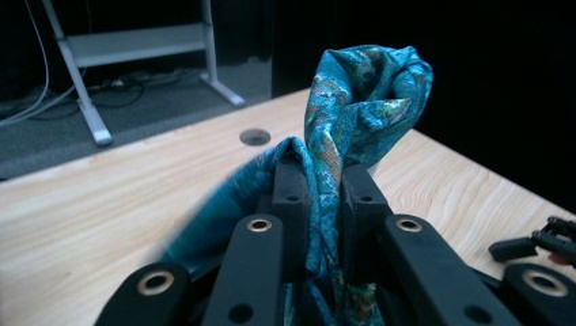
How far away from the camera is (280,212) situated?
0.251ft

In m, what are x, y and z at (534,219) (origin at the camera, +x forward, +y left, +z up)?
(0.381, -0.320, -0.073)

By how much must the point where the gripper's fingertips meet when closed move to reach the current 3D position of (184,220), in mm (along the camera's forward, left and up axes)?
(220, 128, -57)

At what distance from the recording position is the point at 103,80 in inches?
70.85

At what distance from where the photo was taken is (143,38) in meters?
1.575

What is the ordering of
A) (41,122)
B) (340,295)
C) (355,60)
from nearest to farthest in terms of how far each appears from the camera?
(340,295) < (355,60) < (41,122)

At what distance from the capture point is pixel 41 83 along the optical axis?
1.548m

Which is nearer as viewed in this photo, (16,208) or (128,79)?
(16,208)

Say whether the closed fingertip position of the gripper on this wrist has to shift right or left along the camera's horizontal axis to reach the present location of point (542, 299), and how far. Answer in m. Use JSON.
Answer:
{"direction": "right", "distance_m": 0.035}

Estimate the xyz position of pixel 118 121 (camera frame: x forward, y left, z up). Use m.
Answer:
(1.527, 0.884, 0.219)

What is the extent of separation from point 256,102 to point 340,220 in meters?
1.778

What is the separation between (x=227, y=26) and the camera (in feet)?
6.617

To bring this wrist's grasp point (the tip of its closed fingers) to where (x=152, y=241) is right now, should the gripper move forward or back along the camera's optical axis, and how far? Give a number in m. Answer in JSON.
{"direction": "forward", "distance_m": 0.196}

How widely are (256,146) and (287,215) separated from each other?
380 millimetres

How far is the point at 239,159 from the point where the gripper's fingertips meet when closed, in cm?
32.0

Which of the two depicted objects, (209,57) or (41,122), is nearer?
(41,122)

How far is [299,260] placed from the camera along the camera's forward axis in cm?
7.9

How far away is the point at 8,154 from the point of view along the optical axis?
126.9cm

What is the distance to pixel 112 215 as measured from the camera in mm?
330

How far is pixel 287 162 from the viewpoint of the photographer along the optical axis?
100 mm

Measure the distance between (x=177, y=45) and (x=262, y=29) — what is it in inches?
29.37

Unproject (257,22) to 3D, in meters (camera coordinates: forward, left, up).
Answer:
(2.138, 0.227, 1.028)

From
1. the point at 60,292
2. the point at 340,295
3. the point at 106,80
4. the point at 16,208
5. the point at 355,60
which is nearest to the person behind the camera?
the point at 340,295

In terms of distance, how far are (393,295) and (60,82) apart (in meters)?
2.006

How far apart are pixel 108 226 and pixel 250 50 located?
2138 millimetres

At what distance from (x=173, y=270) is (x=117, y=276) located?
27.1 centimetres

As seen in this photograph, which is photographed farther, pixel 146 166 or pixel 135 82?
pixel 135 82
